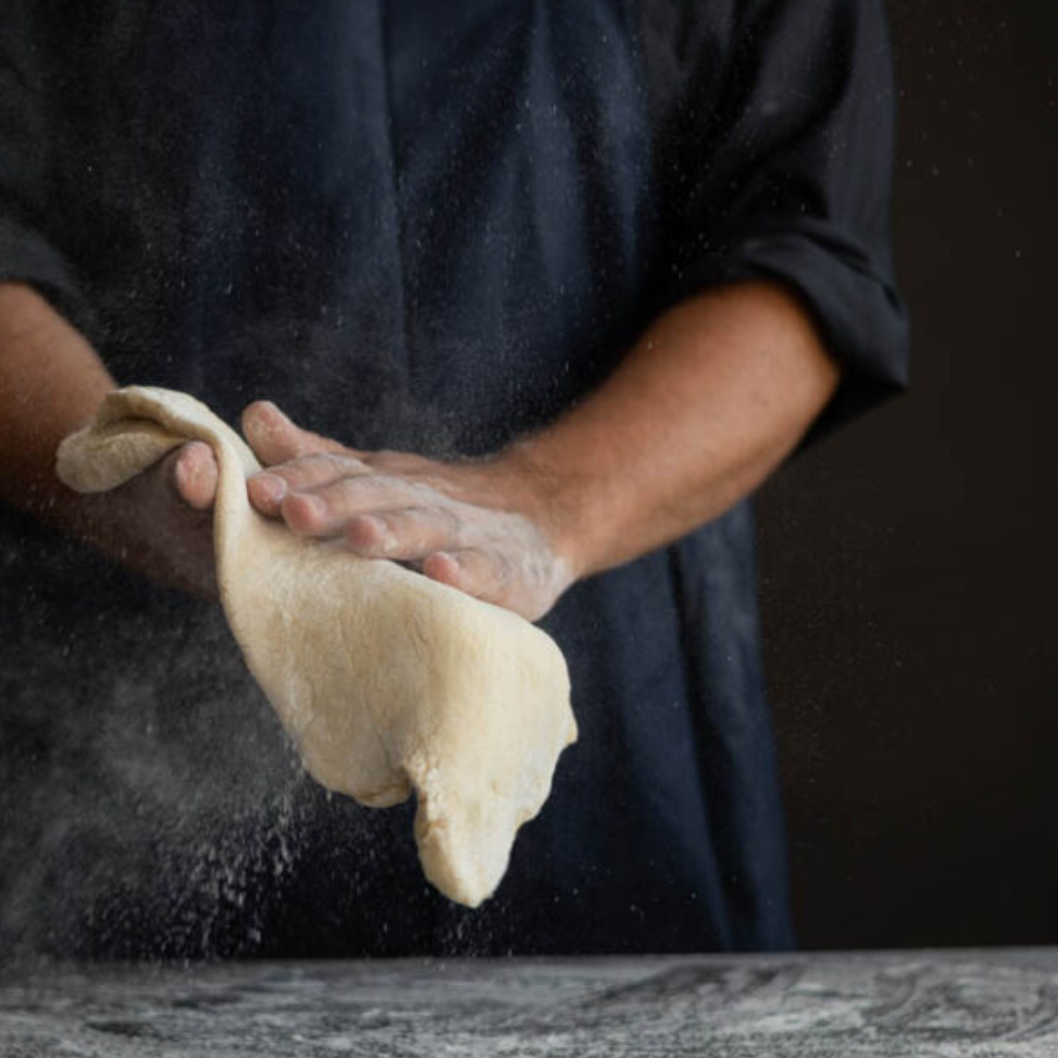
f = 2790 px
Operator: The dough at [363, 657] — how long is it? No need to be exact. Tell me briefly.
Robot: 0.3 m end to end.
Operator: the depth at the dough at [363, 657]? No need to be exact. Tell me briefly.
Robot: Roughly 1.3 m.
